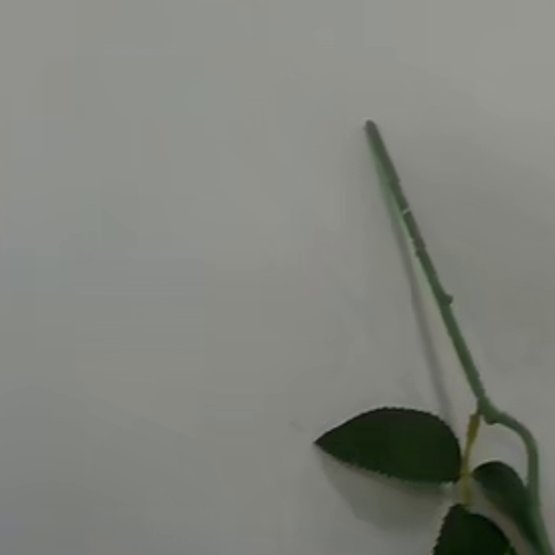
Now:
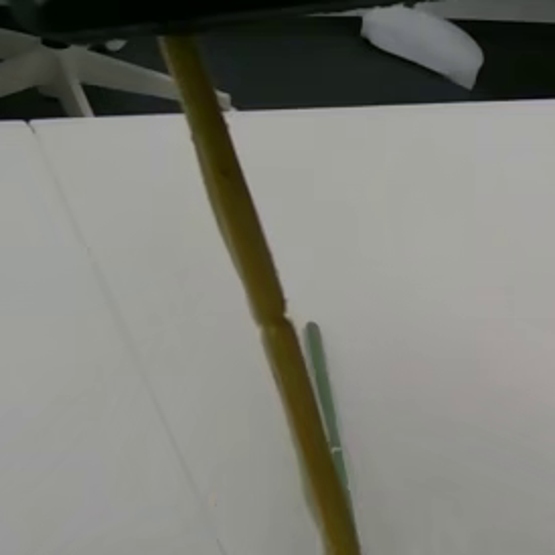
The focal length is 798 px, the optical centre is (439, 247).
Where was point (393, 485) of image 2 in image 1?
[452, 239]
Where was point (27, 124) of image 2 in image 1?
out of view
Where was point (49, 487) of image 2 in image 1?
[198, 238]
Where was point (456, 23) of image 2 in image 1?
out of view
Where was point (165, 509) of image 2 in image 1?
[286, 253]
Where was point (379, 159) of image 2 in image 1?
out of view
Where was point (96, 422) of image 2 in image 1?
[221, 194]
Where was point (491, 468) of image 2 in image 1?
[524, 229]
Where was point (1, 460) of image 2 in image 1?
[158, 220]
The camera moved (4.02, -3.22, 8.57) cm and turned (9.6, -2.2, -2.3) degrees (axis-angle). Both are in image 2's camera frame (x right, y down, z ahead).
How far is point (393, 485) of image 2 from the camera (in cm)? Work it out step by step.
In image 1: (452, 239)
Lens distortion: small
Corrected for the turn = (452, 239) rotated by (-9.6, 2.2, 2.3) degrees = (481, 375)
Disparity in y = 375 − 485 = -110 px
Pixels from centre = 375 − 247 = 128 px
Depth = (focal length × move down − pixels from centre × move ahead) / disparity = (798 × (-3.22) − 128 × 8.57) / (-110) = (-2569.56 − 1096.96) / (-110) = -3666.52 / (-110) = 33.3 cm
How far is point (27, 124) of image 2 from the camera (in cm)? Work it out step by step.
In image 1: out of view, so can't triangulate
Depth ≈ 42.5 cm
